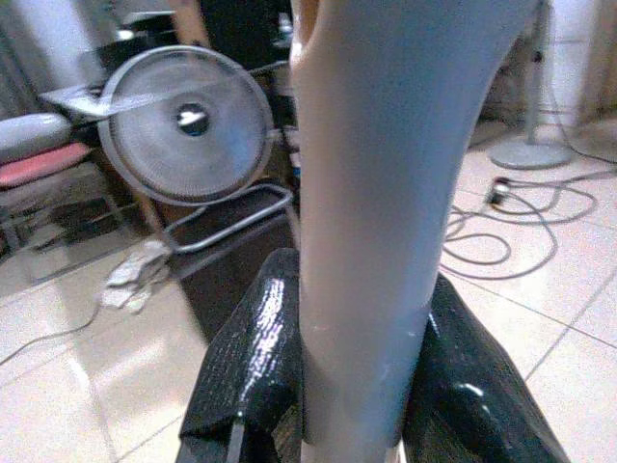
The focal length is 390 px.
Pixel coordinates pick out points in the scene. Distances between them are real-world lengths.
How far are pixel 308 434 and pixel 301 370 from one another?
18mm

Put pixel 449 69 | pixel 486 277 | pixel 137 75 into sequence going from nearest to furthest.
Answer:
pixel 449 69, pixel 137 75, pixel 486 277

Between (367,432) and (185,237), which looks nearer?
(367,432)

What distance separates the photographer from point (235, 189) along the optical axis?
42.42 inches

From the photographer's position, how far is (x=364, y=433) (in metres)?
0.066

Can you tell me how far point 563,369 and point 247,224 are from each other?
2.778 feet

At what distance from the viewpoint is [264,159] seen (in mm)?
1092

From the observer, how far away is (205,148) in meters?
1.023

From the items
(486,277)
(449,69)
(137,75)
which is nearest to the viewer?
(449,69)

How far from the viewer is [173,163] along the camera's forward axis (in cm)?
99.0

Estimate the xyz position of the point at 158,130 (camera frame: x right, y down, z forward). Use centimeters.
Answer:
(-38.0, -25.0, 97.2)

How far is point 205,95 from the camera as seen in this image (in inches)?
40.27

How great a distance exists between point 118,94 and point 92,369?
2.529 ft

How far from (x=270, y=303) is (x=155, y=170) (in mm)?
1000

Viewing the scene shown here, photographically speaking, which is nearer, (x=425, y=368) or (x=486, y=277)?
(x=425, y=368)

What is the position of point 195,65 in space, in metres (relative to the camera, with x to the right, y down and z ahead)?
(-0.304, -0.434, 1.022)

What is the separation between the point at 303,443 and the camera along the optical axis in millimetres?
72

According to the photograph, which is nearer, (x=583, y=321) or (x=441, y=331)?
(x=441, y=331)

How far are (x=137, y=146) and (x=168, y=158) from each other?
76 millimetres

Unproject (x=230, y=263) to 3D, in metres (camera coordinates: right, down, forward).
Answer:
(-0.212, 0.085, 1.031)

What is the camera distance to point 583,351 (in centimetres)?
91.6

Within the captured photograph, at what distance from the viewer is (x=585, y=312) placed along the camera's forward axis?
3.290 ft

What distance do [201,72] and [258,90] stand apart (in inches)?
6.07
